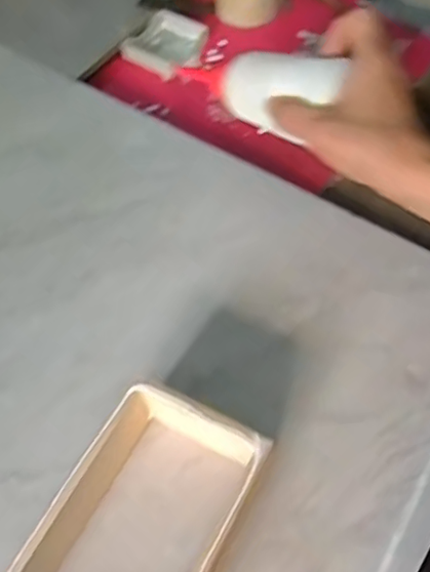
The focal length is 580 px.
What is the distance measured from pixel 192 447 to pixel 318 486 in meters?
0.091

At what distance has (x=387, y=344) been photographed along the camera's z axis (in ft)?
1.483

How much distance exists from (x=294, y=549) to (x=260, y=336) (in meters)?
0.158

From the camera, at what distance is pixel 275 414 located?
0.423 meters

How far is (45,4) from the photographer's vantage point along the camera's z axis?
2.432 ft

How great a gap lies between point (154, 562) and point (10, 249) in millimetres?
289

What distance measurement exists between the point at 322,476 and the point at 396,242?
211mm

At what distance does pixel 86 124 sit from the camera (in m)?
0.587

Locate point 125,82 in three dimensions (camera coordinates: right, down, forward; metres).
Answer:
(-0.103, -0.234, 0.666)

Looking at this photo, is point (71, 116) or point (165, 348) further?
point (71, 116)

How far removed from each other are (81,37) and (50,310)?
0.407m

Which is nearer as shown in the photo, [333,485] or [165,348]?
[333,485]

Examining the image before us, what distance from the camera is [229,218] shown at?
0.517 metres

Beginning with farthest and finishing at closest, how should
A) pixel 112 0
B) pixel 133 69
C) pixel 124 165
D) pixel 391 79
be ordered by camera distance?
pixel 112 0 → pixel 133 69 → pixel 124 165 → pixel 391 79

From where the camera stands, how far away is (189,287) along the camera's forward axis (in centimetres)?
48.6

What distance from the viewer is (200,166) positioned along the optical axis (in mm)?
543

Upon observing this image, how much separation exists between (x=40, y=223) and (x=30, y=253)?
0.108 feet

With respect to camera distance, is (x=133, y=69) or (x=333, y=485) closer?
(x=333, y=485)

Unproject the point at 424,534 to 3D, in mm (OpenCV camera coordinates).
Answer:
(134, 159, 375)

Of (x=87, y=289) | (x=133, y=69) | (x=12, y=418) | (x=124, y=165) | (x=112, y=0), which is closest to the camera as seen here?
(x=12, y=418)

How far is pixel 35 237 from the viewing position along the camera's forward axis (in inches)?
20.55

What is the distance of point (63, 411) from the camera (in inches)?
17.35

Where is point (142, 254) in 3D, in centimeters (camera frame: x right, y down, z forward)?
(-6.3, -2.7, 50.6)
